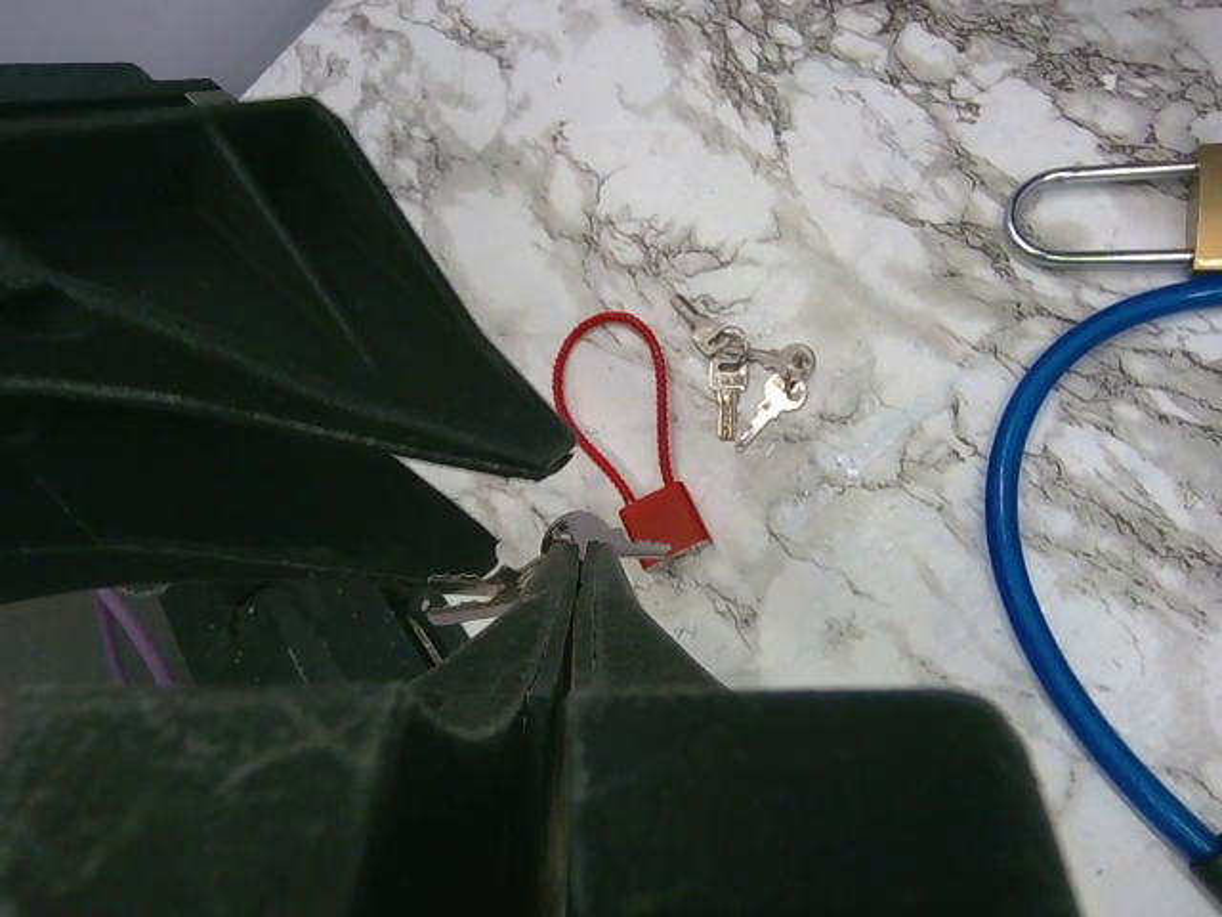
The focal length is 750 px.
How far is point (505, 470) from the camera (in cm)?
13.3
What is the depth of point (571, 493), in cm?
37.9
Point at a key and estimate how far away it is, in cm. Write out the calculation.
Pixel: (728, 373)
Opposite edges: (728, 360), (728, 440)
Span in pixels = 440 - 360 = 80 px
True span: about 4.0 cm
Depth = focal length * true span / span in pixels = 750 * 4.0 / 80 = 37.5 cm
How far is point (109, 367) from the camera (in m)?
0.103
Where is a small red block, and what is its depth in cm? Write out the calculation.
Pixel: (663, 514)
Opposite edges: (649, 496), (678, 554)
Span in pixels = sqrt((678 - 649)^2 + (554 - 496)^2) = 65 px
True span: about 2.9 cm
Depth = focal length * true span / span in pixels = 750 * 2.9 / 65 = 33.5 cm
